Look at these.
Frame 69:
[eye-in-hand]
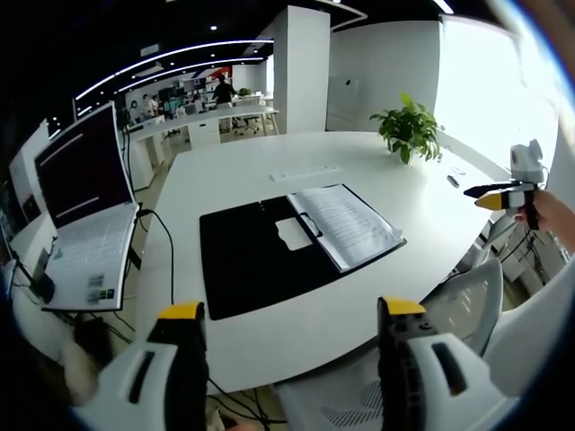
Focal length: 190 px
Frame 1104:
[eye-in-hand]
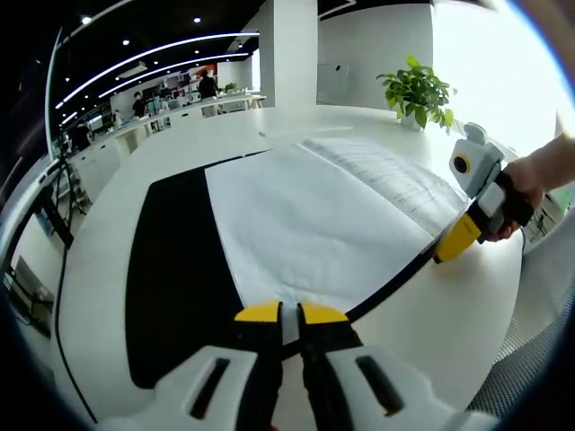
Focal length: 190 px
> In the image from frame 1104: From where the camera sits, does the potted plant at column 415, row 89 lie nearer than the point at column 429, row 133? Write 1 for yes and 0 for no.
1
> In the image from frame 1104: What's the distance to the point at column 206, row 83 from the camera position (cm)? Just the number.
321.7
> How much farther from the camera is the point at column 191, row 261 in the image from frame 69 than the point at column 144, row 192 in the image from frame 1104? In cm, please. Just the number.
13.6
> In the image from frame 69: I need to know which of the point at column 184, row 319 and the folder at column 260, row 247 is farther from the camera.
folder at column 260, row 247
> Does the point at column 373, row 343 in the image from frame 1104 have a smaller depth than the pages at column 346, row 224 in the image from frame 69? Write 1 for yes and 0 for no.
1
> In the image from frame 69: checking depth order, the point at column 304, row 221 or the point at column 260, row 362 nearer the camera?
point at column 260, row 362
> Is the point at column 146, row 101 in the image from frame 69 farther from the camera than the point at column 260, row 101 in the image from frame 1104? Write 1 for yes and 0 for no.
1
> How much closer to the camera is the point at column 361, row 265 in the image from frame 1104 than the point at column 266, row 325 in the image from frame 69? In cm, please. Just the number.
14.4
